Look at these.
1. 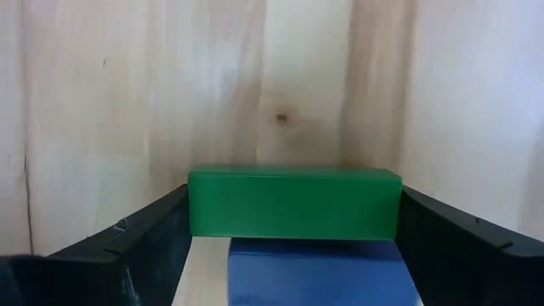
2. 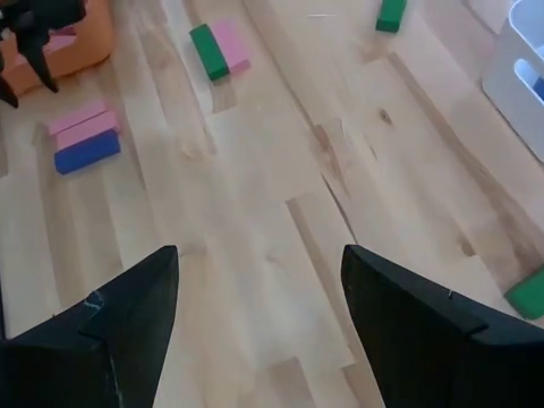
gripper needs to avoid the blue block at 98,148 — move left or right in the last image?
Right
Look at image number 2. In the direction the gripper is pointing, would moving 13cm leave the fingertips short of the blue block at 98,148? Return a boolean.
True
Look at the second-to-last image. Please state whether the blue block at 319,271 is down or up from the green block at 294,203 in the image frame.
Down
